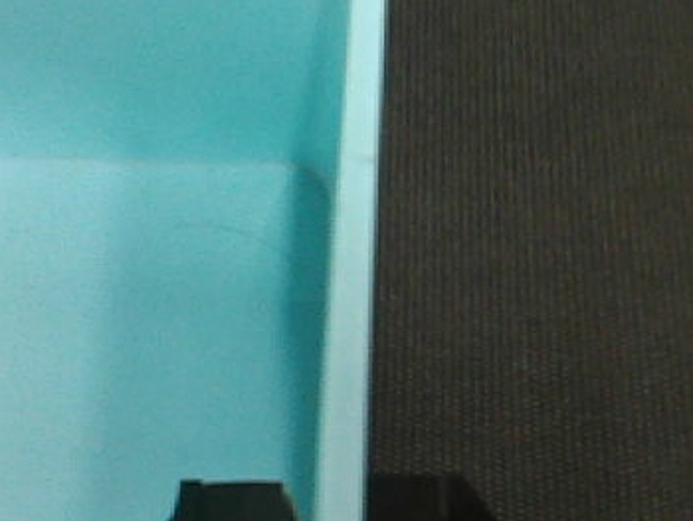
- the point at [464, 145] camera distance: 25 centimetres.
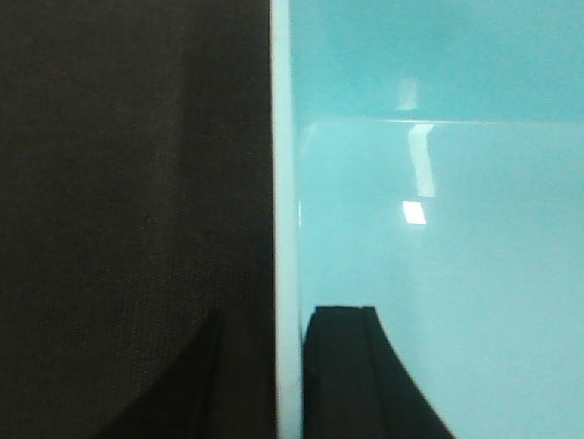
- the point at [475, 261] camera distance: 21 centimetres.
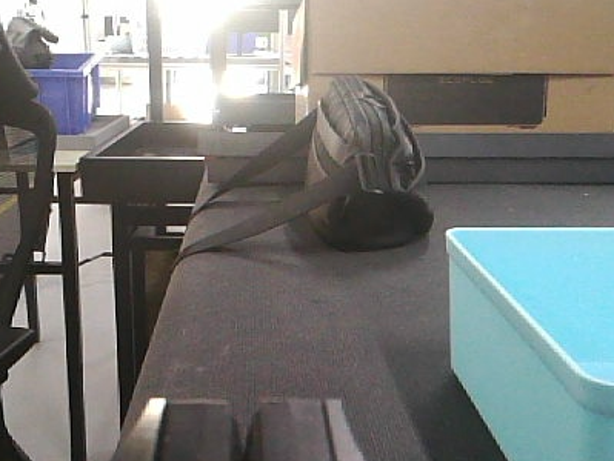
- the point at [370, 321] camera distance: 64 centimetres.
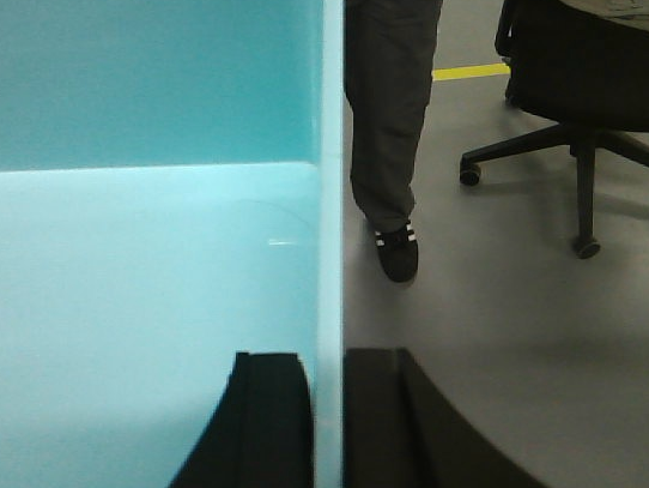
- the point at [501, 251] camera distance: 151 centimetres.
